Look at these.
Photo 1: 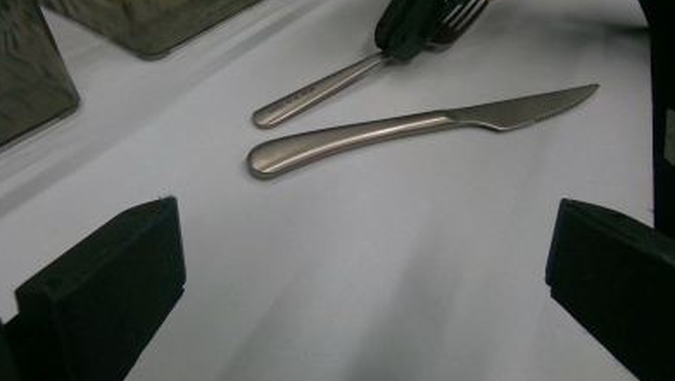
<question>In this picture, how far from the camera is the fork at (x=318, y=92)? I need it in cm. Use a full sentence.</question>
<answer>Seen from the camera, the fork at (x=318, y=92) lies at a depth of 20.8 cm.</answer>
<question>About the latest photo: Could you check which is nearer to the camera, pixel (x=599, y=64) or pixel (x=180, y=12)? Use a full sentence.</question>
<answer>Pixel (x=599, y=64) and pixel (x=180, y=12) differ in depth, and the closer of them is pixel (x=180, y=12).</answer>
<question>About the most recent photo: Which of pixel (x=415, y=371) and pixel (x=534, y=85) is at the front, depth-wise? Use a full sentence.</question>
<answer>Comparing pixel (x=415, y=371) and pixel (x=534, y=85), the smaller distance from the camera belongs to pixel (x=415, y=371).</answer>
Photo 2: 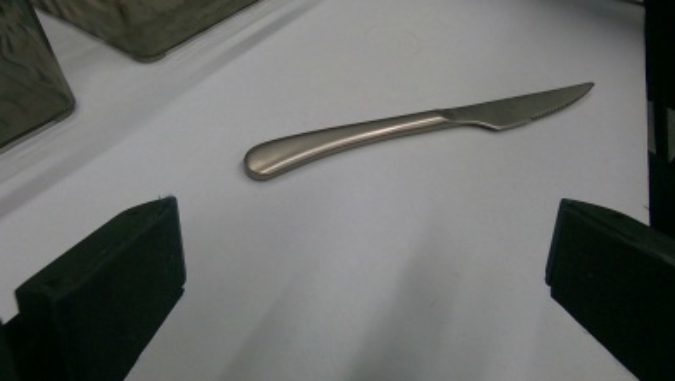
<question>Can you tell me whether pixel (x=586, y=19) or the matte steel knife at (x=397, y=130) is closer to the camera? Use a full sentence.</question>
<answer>Between the matte steel knife at (x=397, y=130) and pixel (x=586, y=19), the nearer to the camera turns out to be the matte steel knife at (x=397, y=130).</answer>
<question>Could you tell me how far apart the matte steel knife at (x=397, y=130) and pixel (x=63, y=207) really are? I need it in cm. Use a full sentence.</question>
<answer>A straight line from the matte steel knife at (x=397, y=130) to pixel (x=63, y=207) would be 15.4 cm long.</answer>
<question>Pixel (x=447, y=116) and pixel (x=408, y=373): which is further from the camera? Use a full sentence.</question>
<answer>Of pixel (x=447, y=116) and pixel (x=408, y=373), the one with the larger depth is pixel (x=447, y=116).</answer>
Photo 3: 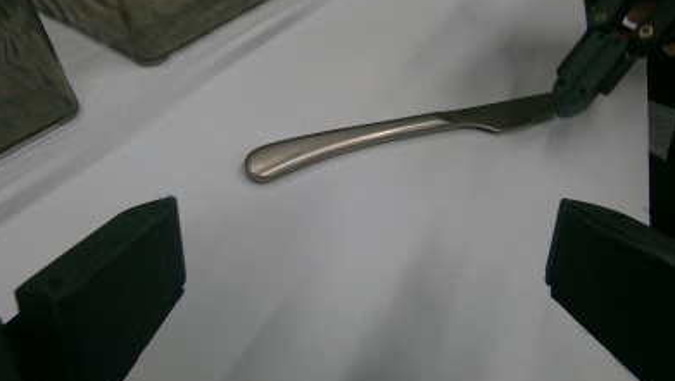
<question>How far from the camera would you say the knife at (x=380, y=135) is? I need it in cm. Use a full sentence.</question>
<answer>The camera's distance to the knife at (x=380, y=135) comes out to 19.4 cm.</answer>
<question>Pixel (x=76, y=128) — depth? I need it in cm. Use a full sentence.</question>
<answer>From the lens, pixel (x=76, y=128) is about 17.5 cm away.</answer>
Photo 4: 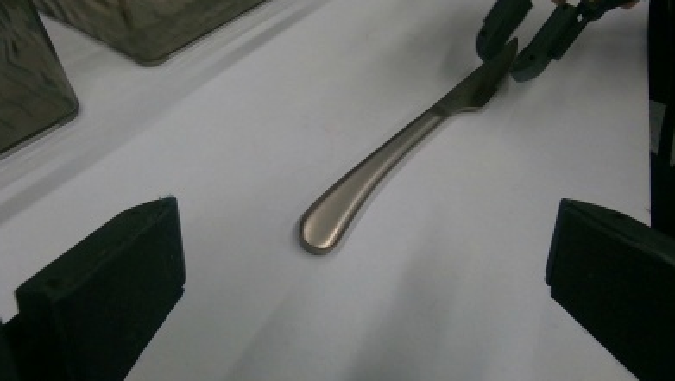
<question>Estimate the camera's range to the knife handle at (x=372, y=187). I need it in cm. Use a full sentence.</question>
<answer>From the viewpoint of this photo, the knife handle at (x=372, y=187) is 17.8 cm away.</answer>
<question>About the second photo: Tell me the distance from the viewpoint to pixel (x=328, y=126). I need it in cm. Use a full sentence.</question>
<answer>The estimated depth of pixel (x=328, y=126) from the camera is 19.7 cm.</answer>
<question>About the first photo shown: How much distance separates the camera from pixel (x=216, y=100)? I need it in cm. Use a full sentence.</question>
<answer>The estimated depth of pixel (x=216, y=100) from the camera is 19.6 cm.</answer>
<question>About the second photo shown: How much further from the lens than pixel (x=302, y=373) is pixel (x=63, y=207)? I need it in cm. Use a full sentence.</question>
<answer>The extra depth of pixel (x=63, y=207) over pixel (x=302, y=373) is 2.3 cm.</answer>
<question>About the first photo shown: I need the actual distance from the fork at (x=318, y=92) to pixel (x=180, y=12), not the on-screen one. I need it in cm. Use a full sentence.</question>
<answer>Pixel (x=180, y=12) lies at a distance from the fork at (x=318, y=92) of about 8.8 cm.</answer>
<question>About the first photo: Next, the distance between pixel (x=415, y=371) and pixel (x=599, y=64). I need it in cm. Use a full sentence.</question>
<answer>A string stretched from pixel (x=415, y=371) to pixel (x=599, y=64) would measure 27.1 cm.</answer>
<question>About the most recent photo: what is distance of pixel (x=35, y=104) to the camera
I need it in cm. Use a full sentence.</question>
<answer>From the lens, pixel (x=35, y=104) is about 15.9 cm away.</answer>
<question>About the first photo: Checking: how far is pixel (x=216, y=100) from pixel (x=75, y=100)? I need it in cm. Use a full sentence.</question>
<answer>The straight-line distance between pixel (x=216, y=100) and pixel (x=75, y=100) is 6.5 cm.</answer>
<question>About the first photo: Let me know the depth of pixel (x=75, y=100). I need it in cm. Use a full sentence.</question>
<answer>Looking through the camera, pixel (x=75, y=100) is about 17.5 cm away.</answer>
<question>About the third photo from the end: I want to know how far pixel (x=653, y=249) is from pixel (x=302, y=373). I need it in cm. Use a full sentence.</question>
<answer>distance from pixel (x=653, y=249) to pixel (x=302, y=373) is roughly 10.2 cm</answer>
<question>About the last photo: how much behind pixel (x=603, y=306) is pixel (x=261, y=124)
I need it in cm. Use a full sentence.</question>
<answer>Taking pixel (x=603, y=306) as the reference, pixel (x=261, y=124) is farther away by 12.0 cm.</answer>
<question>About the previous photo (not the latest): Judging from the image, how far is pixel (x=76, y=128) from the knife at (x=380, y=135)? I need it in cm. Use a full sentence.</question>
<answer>The 3D distance between pixel (x=76, y=128) and the knife at (x=380, y=135) comes to 14.8 cm.</answer>
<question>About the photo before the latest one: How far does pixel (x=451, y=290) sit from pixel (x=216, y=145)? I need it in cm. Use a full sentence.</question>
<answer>The straight-line distance between pixel (x=216, y=145) and pixel (x=451, y=290) is 12.5 cm.</answer>
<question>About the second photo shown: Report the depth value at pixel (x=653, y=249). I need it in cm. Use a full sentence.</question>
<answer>The scene depth at pixel (x=653, y=249) is 6.3 cm.</answer>
